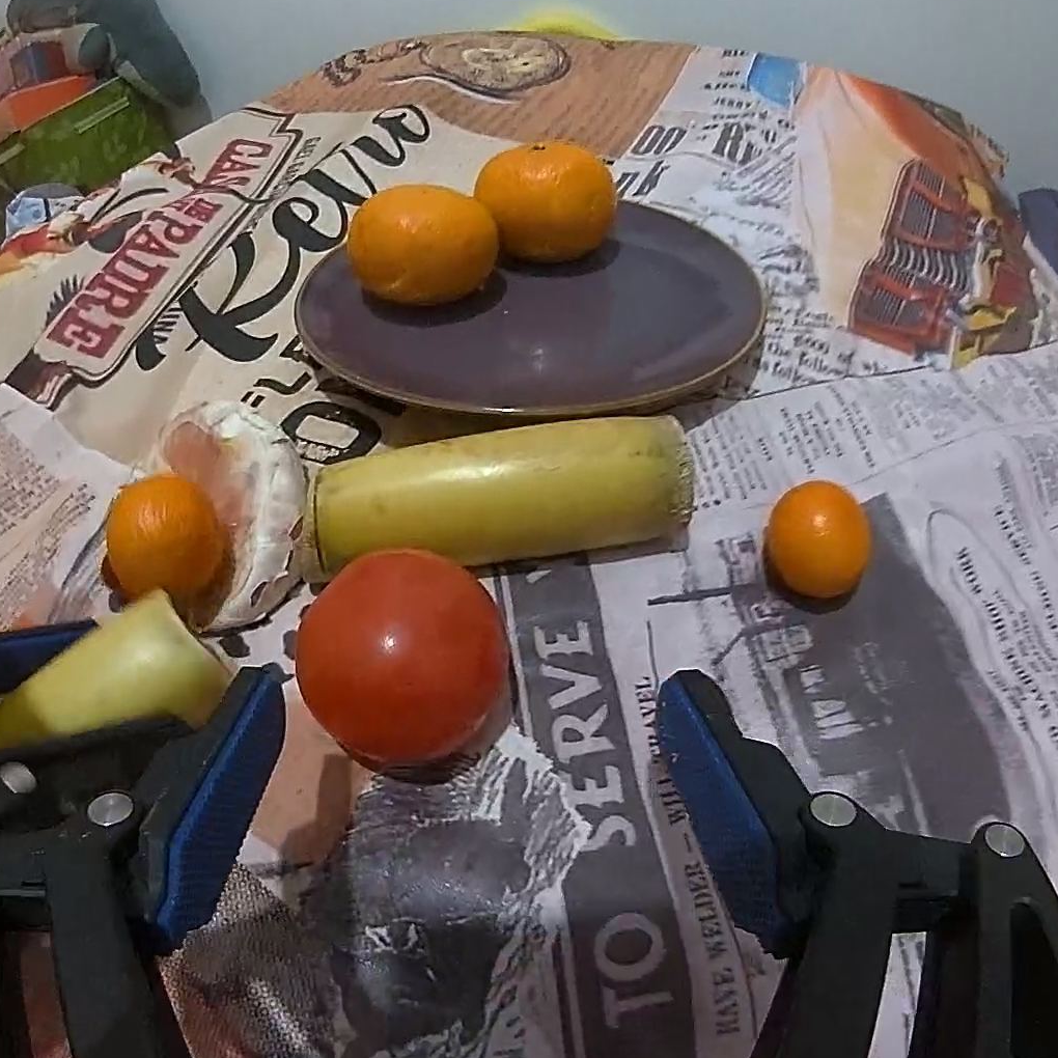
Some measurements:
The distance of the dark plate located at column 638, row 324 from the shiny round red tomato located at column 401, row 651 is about 18 cm.
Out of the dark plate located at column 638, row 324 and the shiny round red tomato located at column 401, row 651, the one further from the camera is the dark plate.
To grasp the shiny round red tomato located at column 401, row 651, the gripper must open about 5 cm.
